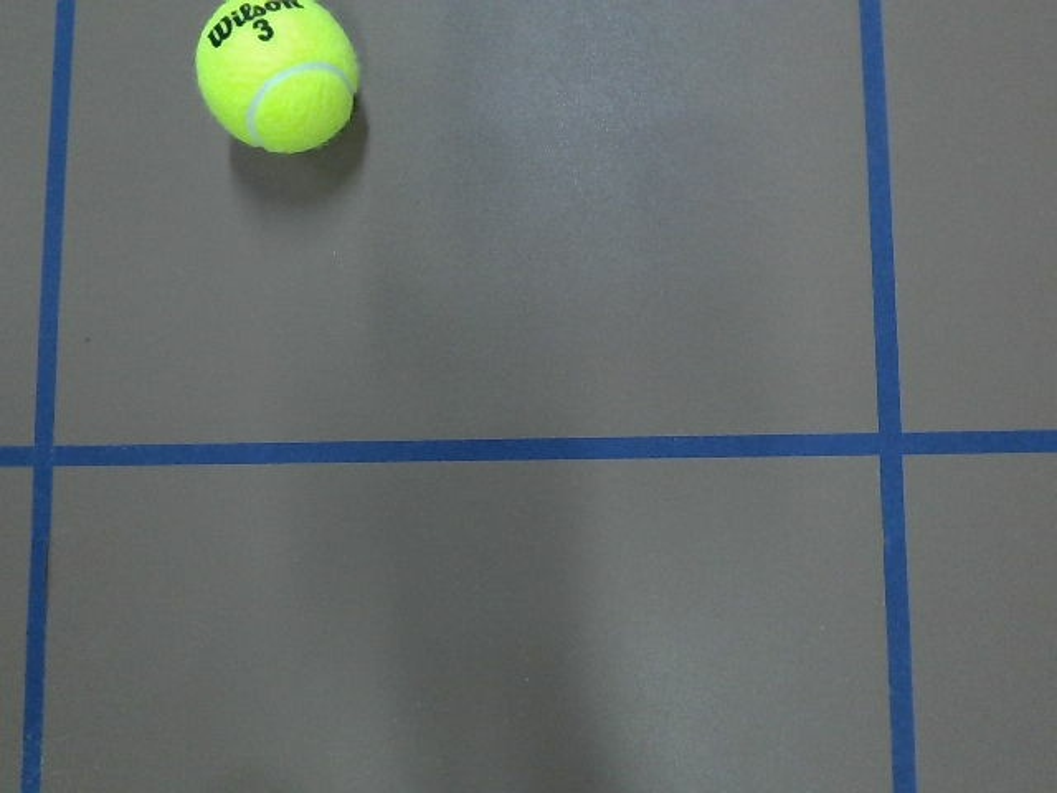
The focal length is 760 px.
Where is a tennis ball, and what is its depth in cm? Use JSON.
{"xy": [276, 66], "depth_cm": 31.4}
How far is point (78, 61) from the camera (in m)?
0.388
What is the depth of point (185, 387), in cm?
37.2
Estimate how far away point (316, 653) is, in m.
0.359
